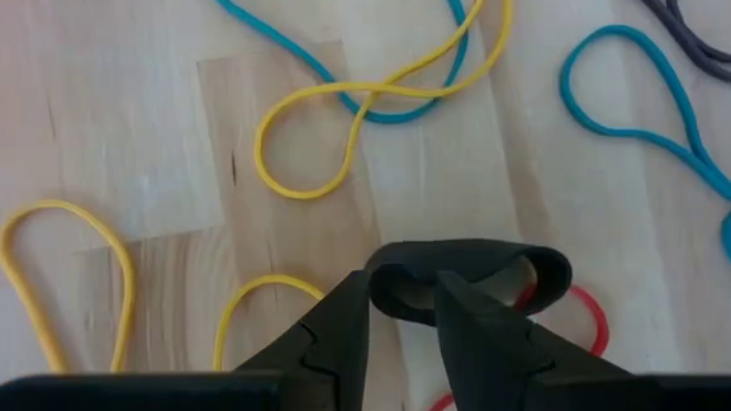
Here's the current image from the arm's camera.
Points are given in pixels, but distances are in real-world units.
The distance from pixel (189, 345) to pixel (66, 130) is 7.0 cm.
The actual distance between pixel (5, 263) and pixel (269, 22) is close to 9.9 cm.
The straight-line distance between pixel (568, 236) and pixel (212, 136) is 11.4 cm.
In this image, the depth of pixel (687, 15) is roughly 13.7 cm.
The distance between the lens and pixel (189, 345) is 11.6 cm.
